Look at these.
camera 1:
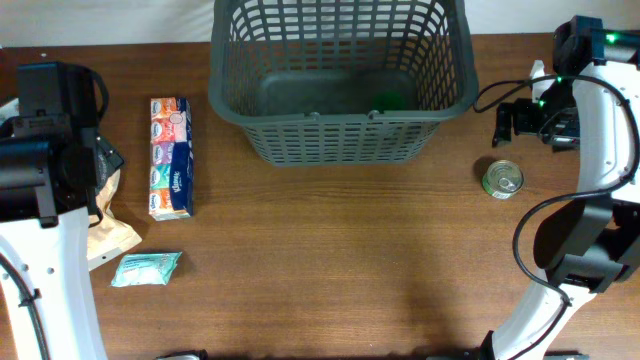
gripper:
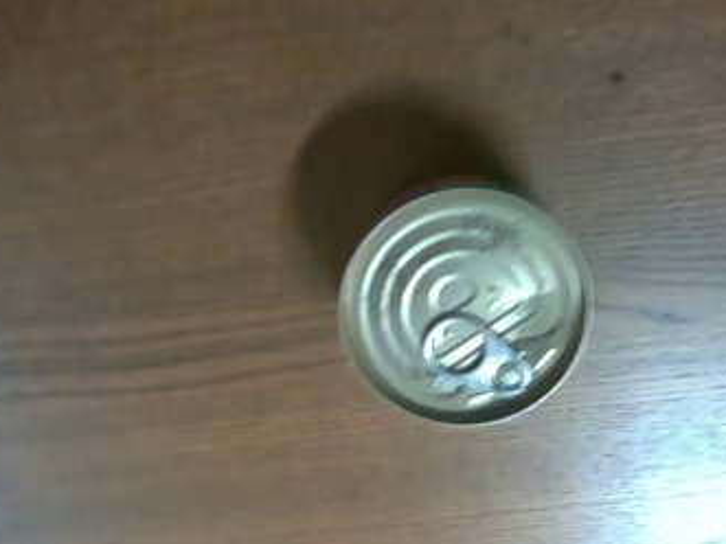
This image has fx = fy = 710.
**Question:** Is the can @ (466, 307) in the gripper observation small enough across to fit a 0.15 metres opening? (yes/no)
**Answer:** yes

